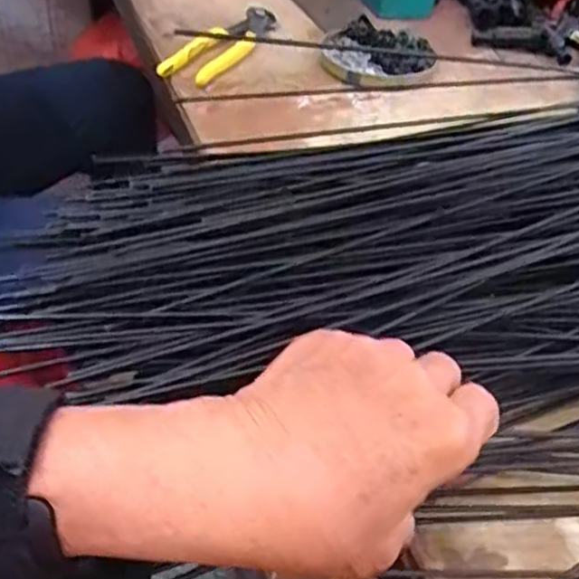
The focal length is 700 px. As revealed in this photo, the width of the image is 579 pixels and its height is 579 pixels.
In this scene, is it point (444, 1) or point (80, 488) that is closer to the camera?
point (80, 488)

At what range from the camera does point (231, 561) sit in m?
0.197

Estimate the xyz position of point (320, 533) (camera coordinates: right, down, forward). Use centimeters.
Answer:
(0.9, 7.3, 20.2)

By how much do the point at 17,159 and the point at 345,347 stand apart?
89.6cm

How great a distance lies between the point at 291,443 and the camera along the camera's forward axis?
207 millimetres

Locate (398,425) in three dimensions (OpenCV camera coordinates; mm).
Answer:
(35, 44, 219)

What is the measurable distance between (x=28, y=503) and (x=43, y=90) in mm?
884

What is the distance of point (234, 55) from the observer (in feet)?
2.043

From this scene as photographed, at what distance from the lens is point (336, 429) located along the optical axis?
215mm

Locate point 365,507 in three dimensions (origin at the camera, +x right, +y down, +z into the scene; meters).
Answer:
(0.023, 0.067, 0.207)

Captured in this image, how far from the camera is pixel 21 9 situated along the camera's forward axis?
1240 millimetres

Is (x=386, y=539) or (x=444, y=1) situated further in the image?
(x=444, y=1)

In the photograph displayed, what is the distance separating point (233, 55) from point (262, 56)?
0.102 feet

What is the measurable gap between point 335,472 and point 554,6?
0.710 meters

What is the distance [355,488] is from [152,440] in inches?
2.46

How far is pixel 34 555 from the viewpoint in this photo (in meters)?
0.194

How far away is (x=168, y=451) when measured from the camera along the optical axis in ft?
0.663

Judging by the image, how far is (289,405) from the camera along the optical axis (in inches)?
8.73

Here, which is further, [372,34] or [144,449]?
[372,34]

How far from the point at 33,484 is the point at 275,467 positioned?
0.067 meters

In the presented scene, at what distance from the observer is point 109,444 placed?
0.204m

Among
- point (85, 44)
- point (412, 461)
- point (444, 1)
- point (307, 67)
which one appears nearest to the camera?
point (412, 461)

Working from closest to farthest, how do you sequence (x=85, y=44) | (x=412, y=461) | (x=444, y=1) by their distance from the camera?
(x=412, y=461)
(x=444, y=1)
(x=85, y=44)
